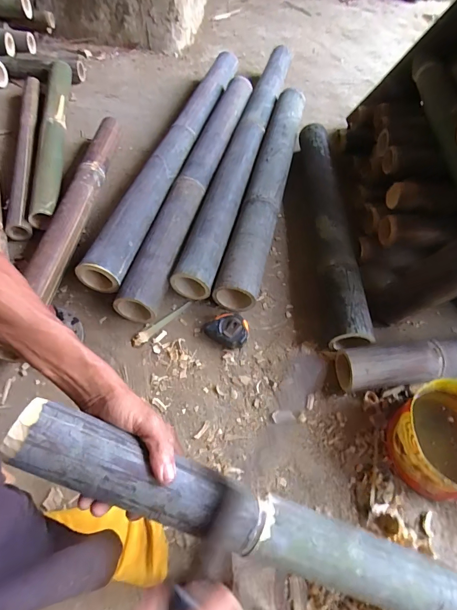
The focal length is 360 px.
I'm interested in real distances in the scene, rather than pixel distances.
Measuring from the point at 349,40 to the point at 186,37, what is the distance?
1.884 ft

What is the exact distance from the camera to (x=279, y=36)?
1.24 metres

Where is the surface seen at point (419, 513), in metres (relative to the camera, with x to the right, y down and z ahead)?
(0.272, 0.295, 0.507)

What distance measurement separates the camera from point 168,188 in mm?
762

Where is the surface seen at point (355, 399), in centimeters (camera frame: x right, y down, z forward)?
(21.3, 15.7, 59.6)

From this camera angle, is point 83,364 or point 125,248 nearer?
point 83,364

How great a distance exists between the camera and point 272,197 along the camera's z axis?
0.74 meters

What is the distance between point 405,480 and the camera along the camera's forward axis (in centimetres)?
51.9

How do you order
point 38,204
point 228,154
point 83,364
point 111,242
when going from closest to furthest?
point 83,364
point 111,242
point 38,204
point 228,154

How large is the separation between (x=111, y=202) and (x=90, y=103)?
17.83 inches

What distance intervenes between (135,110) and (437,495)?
1.16 meters

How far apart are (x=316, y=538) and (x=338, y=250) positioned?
0.48 metres

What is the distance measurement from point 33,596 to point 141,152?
947 millimetres

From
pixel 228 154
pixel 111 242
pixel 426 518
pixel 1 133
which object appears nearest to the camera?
pixel 426 518

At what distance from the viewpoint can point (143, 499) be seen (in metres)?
0.32

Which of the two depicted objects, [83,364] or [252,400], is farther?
[252,400]

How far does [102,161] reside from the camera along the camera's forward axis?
84.4 centimetres

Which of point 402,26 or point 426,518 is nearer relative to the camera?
point 426,518

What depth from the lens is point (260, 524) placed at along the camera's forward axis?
335mm

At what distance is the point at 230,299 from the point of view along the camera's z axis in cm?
65.9

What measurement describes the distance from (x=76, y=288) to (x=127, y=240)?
0.459 ft

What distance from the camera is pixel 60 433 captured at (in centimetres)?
31.2

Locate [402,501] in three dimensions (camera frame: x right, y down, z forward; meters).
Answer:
(0.251, 0.281, 0.513)
